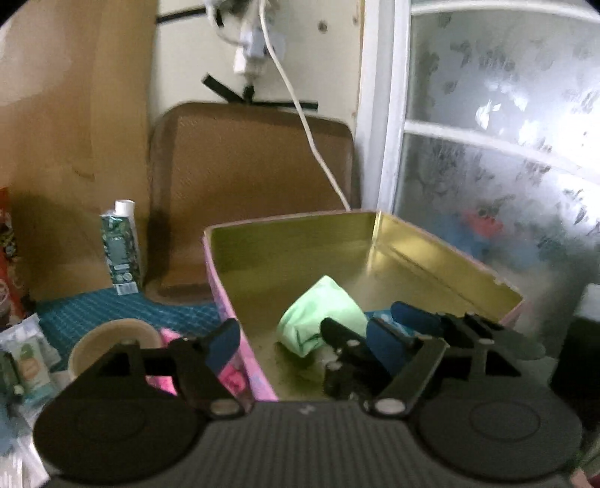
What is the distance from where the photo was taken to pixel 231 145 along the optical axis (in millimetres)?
394

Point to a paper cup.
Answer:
[113, 338]

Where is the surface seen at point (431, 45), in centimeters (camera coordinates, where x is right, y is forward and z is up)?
(23.9, 38.0, 40.9)

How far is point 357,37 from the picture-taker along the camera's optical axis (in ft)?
1.465

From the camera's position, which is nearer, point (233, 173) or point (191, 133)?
point (191, 133)

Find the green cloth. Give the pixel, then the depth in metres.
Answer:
(319, 303), 0.229 metres

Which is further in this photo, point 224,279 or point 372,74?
point 372,74

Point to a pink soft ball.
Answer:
(233, 380)

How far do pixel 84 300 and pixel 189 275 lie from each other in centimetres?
17.7

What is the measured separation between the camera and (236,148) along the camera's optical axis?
0.398 meters

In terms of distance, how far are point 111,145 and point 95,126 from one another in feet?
0.136

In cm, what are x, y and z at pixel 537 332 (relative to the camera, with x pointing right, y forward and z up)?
(39.3, 34.1, -12.8)

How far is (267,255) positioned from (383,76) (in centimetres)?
42.7

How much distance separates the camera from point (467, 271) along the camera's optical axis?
1.100ft

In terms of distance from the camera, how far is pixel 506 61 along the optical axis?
0.276m

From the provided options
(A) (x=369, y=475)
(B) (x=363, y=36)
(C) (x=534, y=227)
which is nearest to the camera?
(A) (x=369, y=475)

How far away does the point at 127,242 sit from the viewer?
1.062ft

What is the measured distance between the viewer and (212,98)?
1.216 feet

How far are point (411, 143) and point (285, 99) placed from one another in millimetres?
258

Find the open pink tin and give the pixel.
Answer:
(240, 330)

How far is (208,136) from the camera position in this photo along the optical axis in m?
0.374
